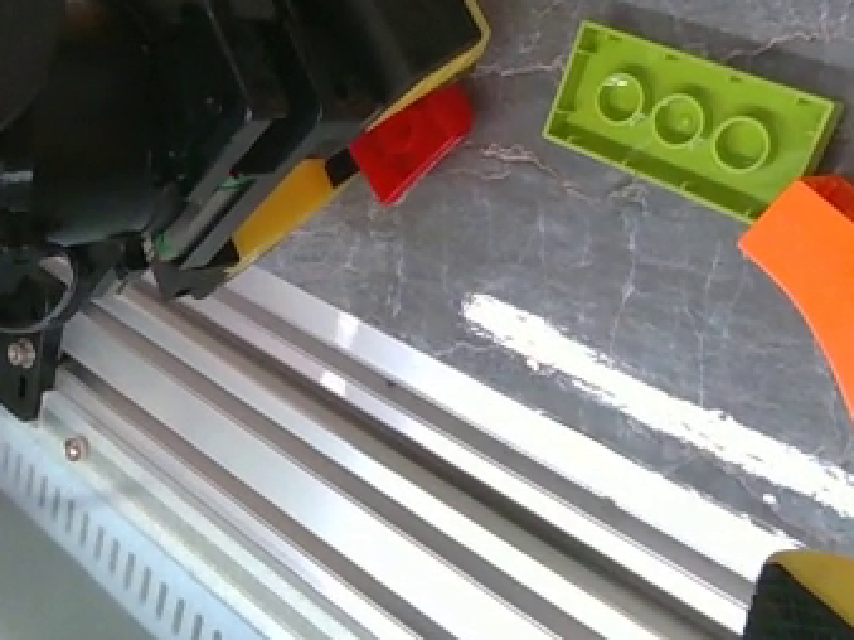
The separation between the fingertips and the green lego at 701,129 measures 0.177 metres.
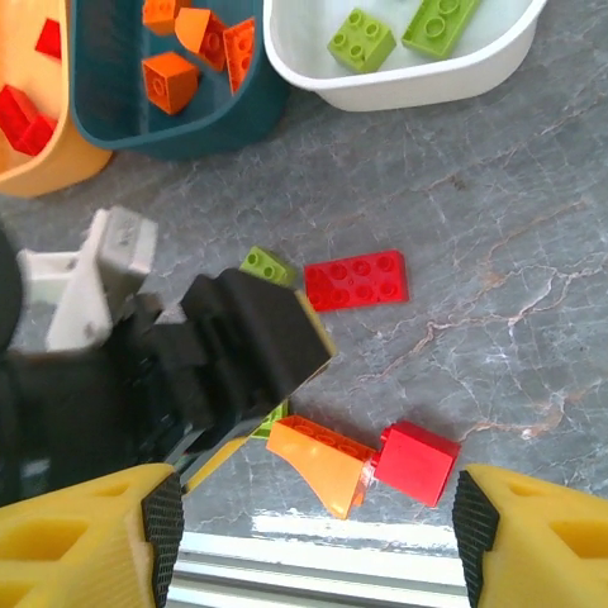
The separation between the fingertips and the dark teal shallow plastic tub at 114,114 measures 0.385 metres.
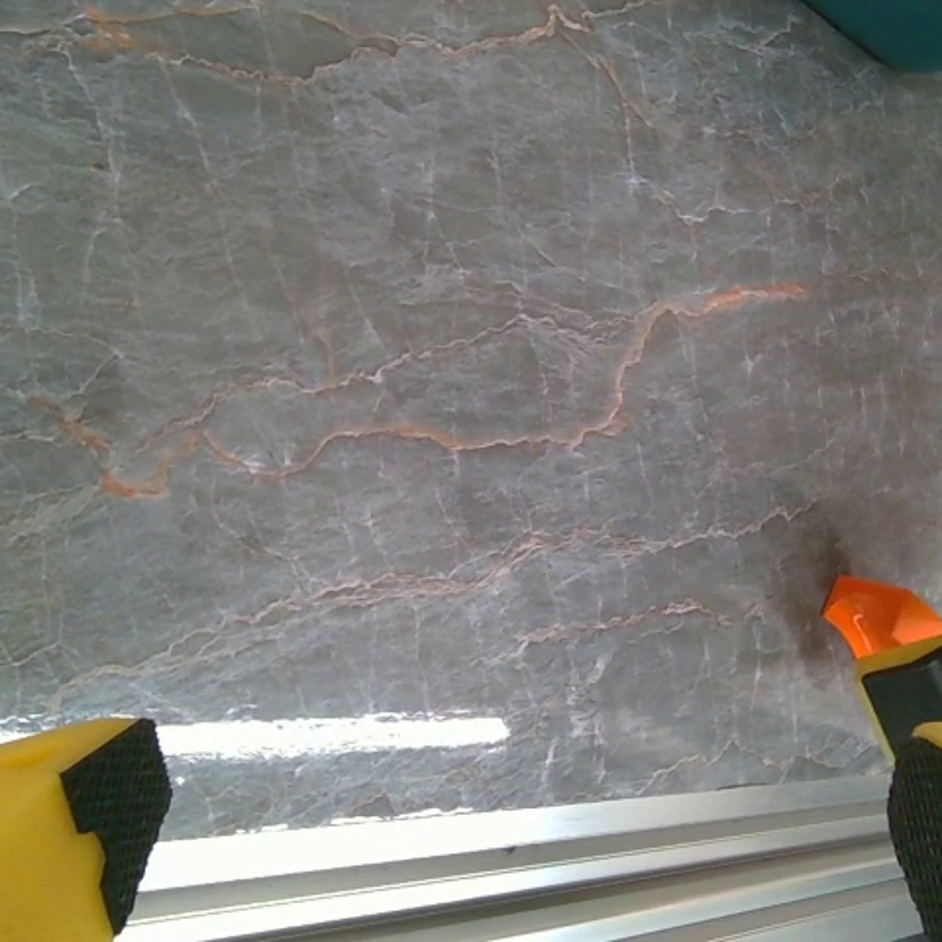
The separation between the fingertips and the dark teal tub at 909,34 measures 0.299 metres.
